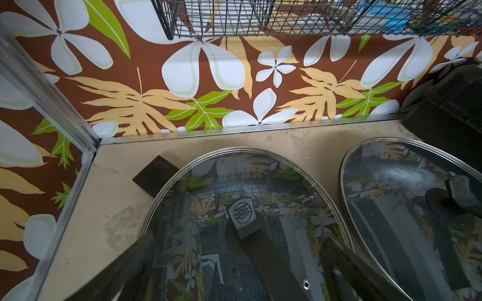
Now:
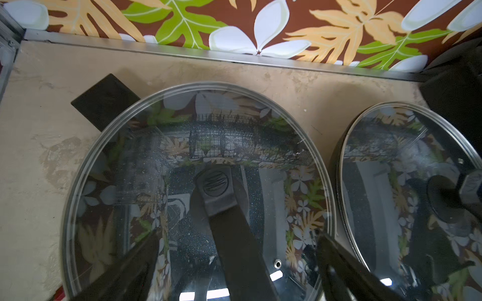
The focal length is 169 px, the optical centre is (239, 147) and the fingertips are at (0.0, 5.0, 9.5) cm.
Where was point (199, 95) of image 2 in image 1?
[219, 160]
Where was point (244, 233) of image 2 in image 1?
[270, 247]
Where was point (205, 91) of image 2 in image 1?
[223, 156]
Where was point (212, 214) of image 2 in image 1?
[243, 237]
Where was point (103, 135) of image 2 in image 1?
[156, 199]
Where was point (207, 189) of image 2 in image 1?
[237, 217]
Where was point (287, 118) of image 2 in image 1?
[293, 166]
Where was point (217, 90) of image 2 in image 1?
[232, 154]
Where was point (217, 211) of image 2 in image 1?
[246, 234]
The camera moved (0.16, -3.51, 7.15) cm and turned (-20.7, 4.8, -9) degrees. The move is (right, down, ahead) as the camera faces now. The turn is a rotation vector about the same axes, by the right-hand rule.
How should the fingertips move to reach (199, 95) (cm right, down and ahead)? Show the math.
Match in image 1: (219, 160)
Lens distortion: small
Without the rotation = (219, 160) rotated by (20.7, -4.8, 9) degrees = (206, 93)
Parallax in x = 206 - 199 = 7 px, too small to triangulate
Depth by eye ≈ 23.6 cm
Right of the camera ≈ -5.6 cm
Down from the camera ≈ -6.9 cm
Offset = (right, down, depth) - fingertips = (-5.6, -6.9, 23.6) - (0.0, 5.0, 9.5) = (-5.6, -11.9, 14.1) cm
Between the fingers? no
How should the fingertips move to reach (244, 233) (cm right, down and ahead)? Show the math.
Match in image 1: (270, 247)
Lens distortion: small
Without the rotation = (270, 247) rotated by (20.7, -4.8, 9) degrees = (243, 178)
Parallax in y = 178 - 233 = -55 px
Pixels from centre = 178 - 147 = 31 px
Depth = (focal length × move down - pixels from centre × move ahead) / parallax = (169 × (-3.51) - 31 × 7.15) / (-55) = (-593.19 - 221.65) / (-55) = -814.84 / (-55) = 14.8 cm
Right of the camera ≈ 0.5 cm
Down from the camera ≈ 7.0 cm
Offset = (right, down, depth) - fingertips = (0.5, 7.0, 14.8) - (0.0, 5.0, 9.5) = (0.5, 2.0, 5.3) cm
Between the fingers? no
